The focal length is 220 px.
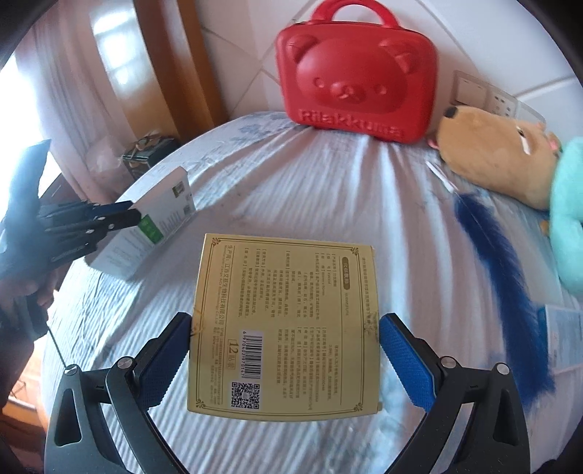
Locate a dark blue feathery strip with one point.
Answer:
(506, 277)

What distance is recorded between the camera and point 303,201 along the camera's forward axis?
29.6 cm

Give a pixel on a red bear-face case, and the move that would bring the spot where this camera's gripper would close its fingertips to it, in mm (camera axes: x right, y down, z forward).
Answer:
(359,72), offset (123, -340, 154)

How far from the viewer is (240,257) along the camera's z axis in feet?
0.392

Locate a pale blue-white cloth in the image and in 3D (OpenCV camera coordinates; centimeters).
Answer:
[310,190], at (3.4, -8.3, 30.7)

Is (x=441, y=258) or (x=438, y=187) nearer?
(x=441, y=258)

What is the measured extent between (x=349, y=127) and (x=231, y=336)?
1.369ft

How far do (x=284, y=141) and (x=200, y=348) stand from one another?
396mm

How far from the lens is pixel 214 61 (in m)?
0.459

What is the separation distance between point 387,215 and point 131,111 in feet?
3.263

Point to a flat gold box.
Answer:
[283, 319]

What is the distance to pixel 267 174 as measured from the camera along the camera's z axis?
337 millimetres

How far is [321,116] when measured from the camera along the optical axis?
0.378m

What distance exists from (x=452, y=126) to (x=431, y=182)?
0.116 metres

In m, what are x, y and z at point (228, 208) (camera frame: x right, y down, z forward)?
(-0.082, -0.059, 0.307)

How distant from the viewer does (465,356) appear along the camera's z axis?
0.152m

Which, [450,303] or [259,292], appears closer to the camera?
[259,292]

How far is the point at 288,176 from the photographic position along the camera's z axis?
0.330m

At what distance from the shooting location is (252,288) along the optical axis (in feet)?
0.370

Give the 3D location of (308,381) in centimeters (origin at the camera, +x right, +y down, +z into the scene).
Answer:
(1.1, 6.3, 9.5)

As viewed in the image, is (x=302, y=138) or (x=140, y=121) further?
(x=140, y=121)
